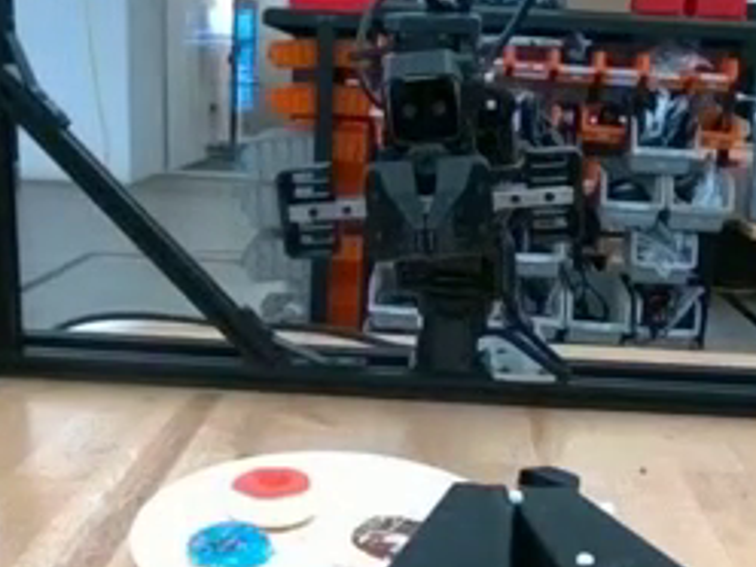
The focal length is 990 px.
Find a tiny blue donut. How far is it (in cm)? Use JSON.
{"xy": [227, 547], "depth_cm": 48.1}
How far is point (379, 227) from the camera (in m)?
0.59
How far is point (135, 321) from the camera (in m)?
0.87
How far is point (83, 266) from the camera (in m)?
3.54
